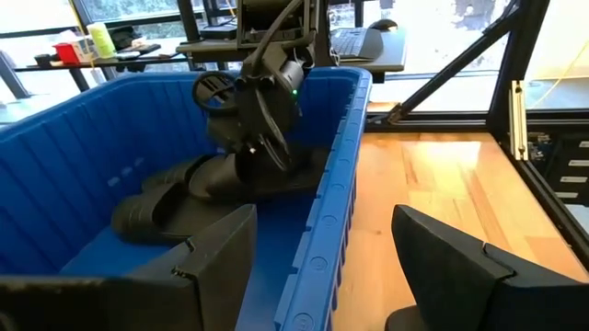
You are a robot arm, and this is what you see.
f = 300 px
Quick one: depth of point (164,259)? approx. 6.6 cm
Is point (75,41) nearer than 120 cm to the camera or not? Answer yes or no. no
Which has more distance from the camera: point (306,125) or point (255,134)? point (306,125)
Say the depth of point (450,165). approx. 55.2 cm
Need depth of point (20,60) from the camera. approx. 358.6 cm
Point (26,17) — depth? approx. 343.2 cm
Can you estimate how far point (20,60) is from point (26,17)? approx. 50.7 cm
